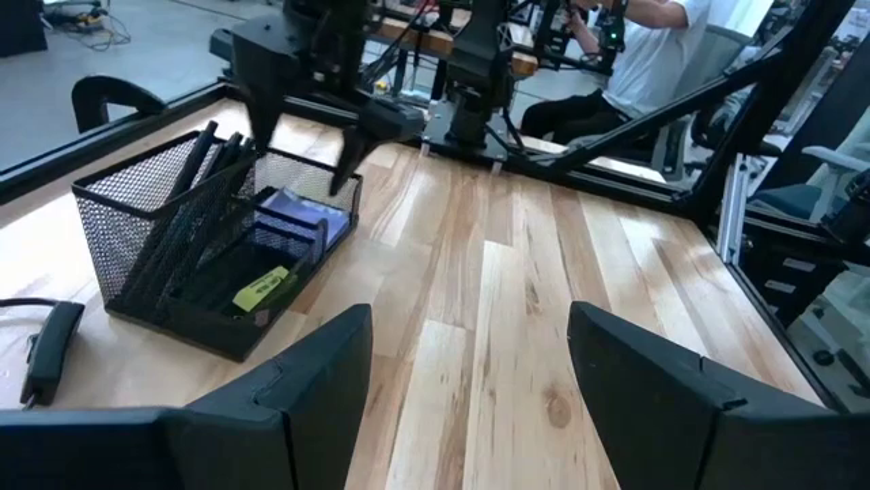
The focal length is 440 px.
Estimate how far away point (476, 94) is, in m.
0.607
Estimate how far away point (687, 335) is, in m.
0.427
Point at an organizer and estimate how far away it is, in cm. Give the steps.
Pixel: (182, 249)
Opposite edges: (73, 193), (315, 273)
Span in the image = √((315 - 73)² + (273 - 193)²) = 255 px
Physical span ≈ 17.0 cm
Depth = focal length × physical span / span in the image = 440 × 17.0 / 255 = 29.3 cm
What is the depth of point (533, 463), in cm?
28.7
